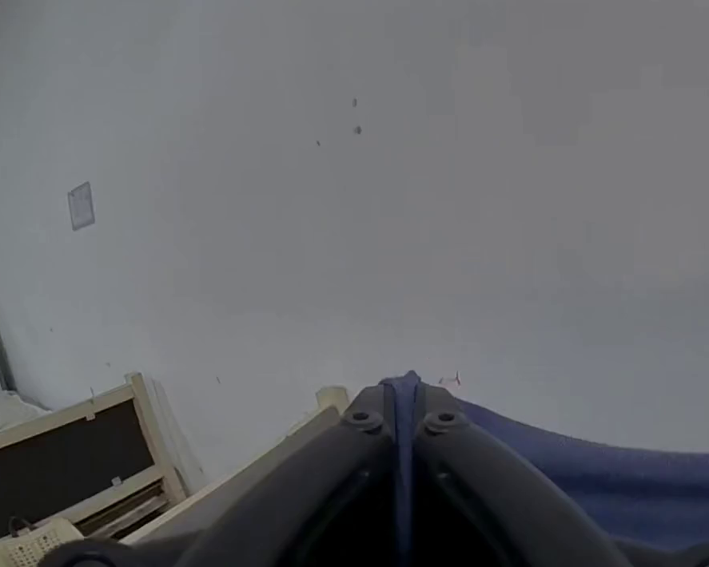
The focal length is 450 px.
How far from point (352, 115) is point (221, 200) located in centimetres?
44.7

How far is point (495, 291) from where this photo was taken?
0.820 m

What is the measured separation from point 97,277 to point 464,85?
1.519 metres

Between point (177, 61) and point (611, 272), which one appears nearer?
point (611, 272)

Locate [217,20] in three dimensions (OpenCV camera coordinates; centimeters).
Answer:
(-38.7, -67.9, 103.4)

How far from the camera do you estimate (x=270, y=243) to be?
108.2 cm

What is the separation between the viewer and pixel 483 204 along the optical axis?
79.0cm

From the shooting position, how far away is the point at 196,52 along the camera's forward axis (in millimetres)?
1095

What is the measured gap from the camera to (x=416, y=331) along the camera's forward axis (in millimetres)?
930

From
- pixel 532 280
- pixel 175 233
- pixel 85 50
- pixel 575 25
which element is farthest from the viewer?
pixel 85 50

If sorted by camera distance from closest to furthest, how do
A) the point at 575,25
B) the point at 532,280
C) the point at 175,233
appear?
the point at 575,25, the point at 532,280, the point at 175,233

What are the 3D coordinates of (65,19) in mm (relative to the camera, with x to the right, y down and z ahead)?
(-1310, -1060, 1497)

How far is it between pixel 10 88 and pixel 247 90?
2.051 m

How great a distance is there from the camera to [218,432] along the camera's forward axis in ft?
4.544

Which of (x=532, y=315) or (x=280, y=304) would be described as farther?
(x=280, y=304)

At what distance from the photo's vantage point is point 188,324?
4.365 ft

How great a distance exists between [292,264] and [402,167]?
363 millimetres

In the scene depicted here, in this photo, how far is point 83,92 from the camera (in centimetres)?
145.6

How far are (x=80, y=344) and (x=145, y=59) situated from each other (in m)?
1.298

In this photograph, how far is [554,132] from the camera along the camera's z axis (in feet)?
2.260

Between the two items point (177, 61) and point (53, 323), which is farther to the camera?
point (53, 323)

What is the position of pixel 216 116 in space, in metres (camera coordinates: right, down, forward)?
(-0.370, -0.421, 1.094)

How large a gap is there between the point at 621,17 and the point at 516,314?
0.565m
